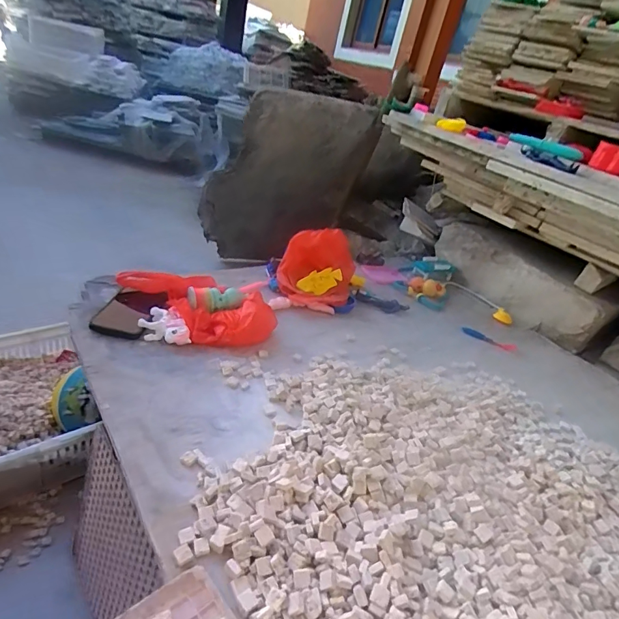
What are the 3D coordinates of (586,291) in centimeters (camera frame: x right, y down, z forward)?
(65.1, -4.2, 105.1)

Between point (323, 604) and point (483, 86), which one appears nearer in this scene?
point (323, 604)

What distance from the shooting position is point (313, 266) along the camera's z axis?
0.963m

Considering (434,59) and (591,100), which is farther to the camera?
(434,59)

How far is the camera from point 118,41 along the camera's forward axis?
5.842 ft

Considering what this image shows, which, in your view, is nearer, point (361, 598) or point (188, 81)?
point (361, 598)

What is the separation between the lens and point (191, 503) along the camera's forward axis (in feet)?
1.615

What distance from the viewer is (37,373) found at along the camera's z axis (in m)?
1.168

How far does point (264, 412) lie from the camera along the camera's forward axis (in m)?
0.645

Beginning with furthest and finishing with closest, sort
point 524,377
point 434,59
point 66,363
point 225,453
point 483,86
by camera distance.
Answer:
1. point 434,59
2. point 66,363
3. point 483,86
4. point 524,377
5. point 225,453

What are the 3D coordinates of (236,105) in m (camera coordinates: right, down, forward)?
(-0.387, -1.085, 2.377)

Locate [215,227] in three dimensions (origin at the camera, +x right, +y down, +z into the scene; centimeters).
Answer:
(-36.4, -32.1, 173.7)

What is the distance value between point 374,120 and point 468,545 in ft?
3.734

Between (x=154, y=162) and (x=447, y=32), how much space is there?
1.631m

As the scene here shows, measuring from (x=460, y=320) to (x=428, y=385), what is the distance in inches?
14.29

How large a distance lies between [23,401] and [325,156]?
3.548 feet

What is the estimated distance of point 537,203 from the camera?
0.987 metres

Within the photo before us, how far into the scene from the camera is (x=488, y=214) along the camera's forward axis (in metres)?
1.120

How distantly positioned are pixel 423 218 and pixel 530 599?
3.570 ft

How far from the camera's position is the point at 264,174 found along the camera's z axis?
150.8cm

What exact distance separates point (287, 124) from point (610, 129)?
0.788 meters

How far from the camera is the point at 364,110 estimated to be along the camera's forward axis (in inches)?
49.28

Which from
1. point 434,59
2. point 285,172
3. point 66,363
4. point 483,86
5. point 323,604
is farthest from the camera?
point 434,59
